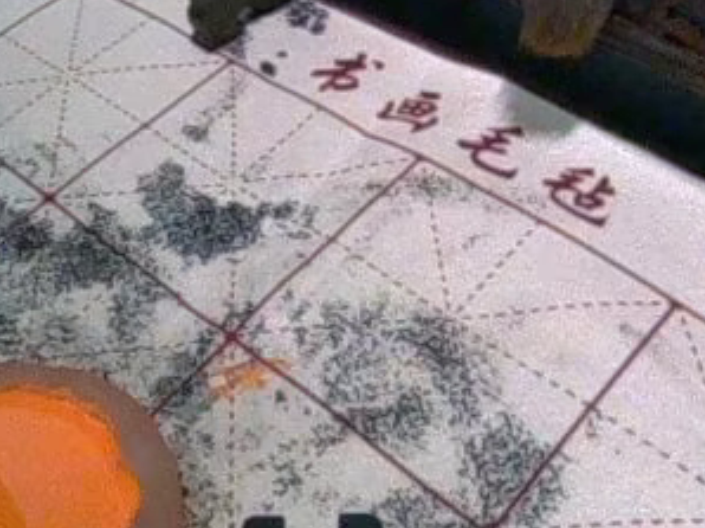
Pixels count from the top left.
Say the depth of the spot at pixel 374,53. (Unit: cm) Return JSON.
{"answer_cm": 38.0}
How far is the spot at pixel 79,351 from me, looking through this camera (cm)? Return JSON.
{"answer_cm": 29.9}
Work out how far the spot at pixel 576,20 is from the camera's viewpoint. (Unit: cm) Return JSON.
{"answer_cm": 27.4}
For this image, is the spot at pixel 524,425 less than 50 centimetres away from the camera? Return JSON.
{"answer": true}
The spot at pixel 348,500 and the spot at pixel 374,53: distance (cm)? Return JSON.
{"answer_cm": 19.2}
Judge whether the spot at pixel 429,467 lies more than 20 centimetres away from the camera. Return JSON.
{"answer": true}
